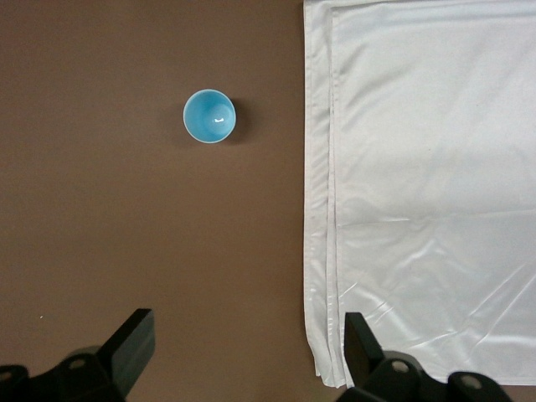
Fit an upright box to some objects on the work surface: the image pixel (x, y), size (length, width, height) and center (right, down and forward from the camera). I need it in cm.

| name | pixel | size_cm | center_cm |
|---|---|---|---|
| blue cup | [209, 116] | [7.6, 7.1, 6.4] | [-9.0, -13.4, 52.1] |

